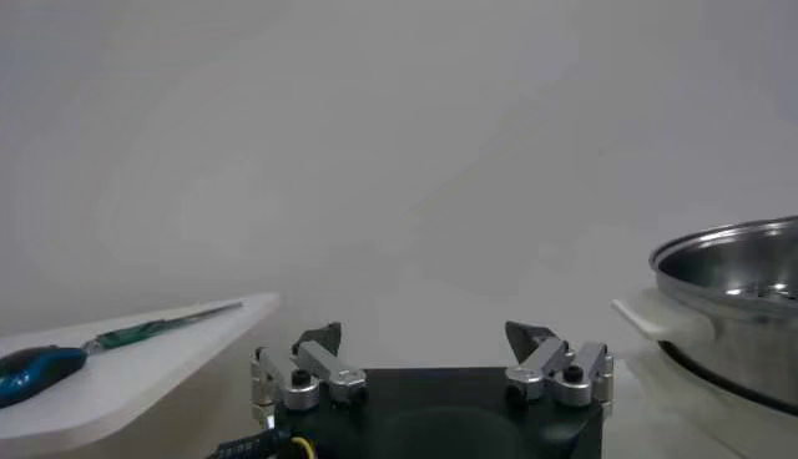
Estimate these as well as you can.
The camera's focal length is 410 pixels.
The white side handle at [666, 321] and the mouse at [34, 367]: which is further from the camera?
the mouse
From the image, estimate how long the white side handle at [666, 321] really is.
7.1 centimeters
